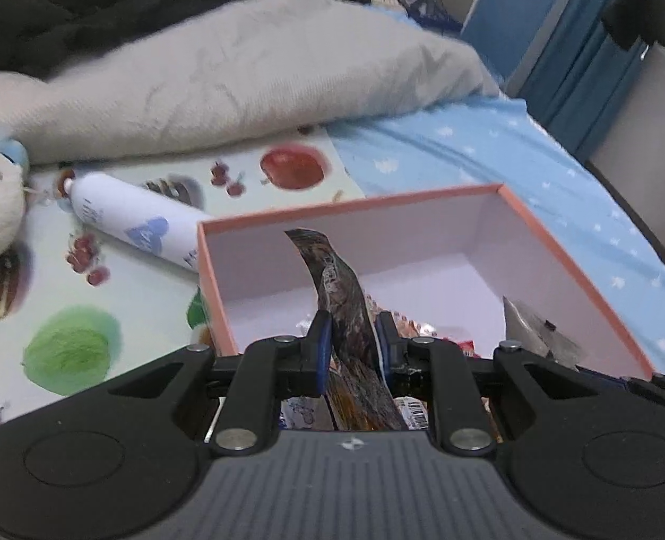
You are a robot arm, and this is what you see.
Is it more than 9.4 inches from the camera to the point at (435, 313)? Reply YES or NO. YES
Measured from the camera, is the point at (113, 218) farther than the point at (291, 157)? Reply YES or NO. NO
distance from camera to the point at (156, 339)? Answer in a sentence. The photo places the point at (156, 339) at a depth of 13.3 inches.
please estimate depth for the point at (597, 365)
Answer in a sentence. The distance from the camera to the point at (597, 365) is 13.6 inches.
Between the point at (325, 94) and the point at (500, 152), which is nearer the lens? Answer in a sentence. Comparing the point at (500, 152) with the point at (325, 94), the nearer to the camera is the point at (325, 94).
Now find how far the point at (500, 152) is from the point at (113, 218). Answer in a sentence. The estimated distance from the point at (500, 152) to the point at (113, 218) is 26.5 inches.
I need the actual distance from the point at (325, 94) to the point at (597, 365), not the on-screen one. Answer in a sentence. The 3D distance between the point at (325, 94) and the point at (597, 365) comes to 19.5 inches.
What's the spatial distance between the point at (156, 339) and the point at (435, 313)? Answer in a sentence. The distance separating the point at (156, 339) and the point at (435, 313) is roughly 11.5 inches.
